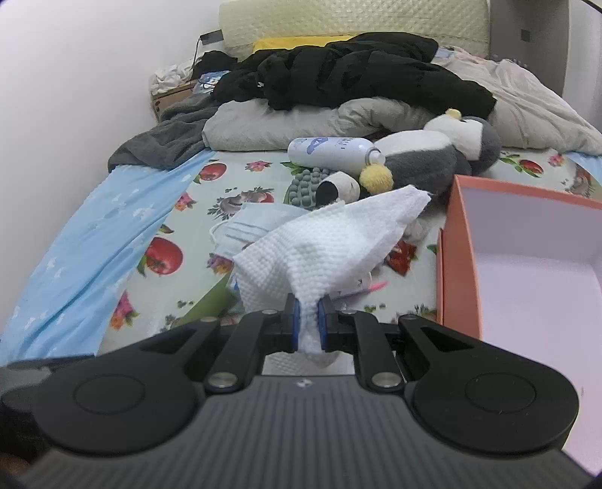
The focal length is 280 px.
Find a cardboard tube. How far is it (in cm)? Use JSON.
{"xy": [337, 188], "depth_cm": 34.7}
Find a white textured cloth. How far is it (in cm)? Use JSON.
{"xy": [331, 241], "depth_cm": 14.7}
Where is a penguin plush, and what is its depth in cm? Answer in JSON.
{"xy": [433, 154], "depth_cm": 37.1}
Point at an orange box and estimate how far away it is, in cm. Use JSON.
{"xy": [457, 263], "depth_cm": 24.8}
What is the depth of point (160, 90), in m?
1.48
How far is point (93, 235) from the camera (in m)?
0.51
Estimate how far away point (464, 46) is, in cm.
134.1
